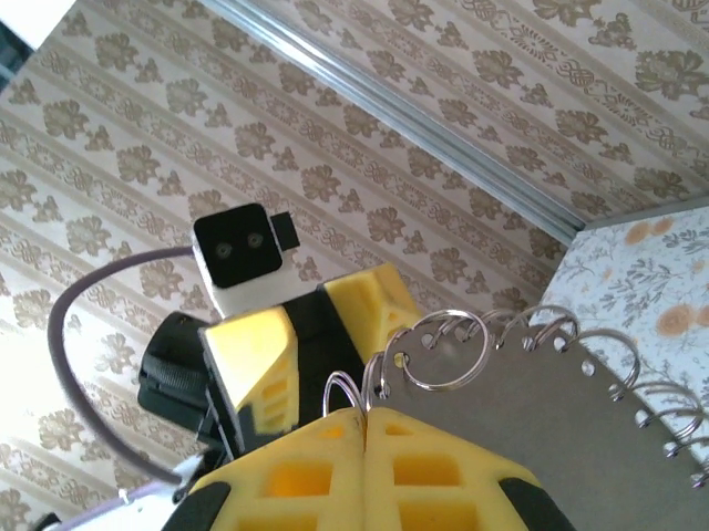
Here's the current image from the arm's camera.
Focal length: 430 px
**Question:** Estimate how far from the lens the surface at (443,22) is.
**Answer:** 537 mm

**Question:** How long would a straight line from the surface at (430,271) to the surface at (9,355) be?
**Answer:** 700 mm

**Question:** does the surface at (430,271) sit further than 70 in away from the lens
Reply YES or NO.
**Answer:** NO

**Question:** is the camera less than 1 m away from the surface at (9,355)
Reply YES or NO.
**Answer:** YES

